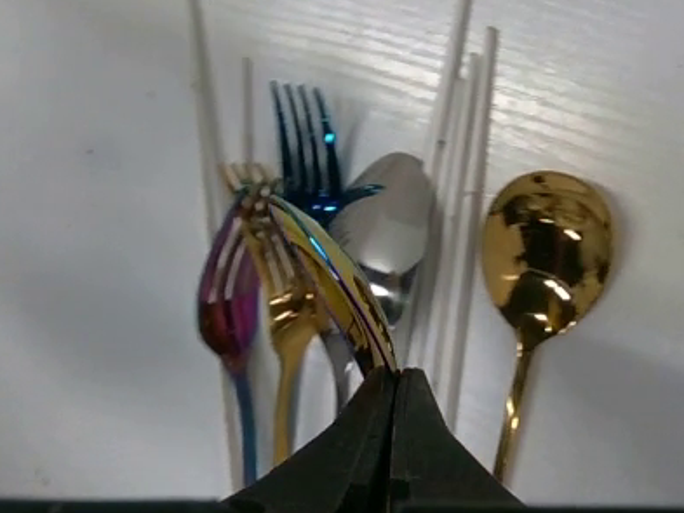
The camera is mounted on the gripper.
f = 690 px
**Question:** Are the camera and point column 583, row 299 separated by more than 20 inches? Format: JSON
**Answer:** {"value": false}

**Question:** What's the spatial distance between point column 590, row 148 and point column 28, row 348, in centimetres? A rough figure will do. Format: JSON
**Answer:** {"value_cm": 25}

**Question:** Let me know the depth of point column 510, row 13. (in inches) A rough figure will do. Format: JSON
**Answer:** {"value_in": 8}

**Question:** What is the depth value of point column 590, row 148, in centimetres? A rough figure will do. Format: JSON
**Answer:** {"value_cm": 20}

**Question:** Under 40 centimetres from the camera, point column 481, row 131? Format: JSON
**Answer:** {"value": true}

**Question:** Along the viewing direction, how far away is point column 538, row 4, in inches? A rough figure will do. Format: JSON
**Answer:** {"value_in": 8}

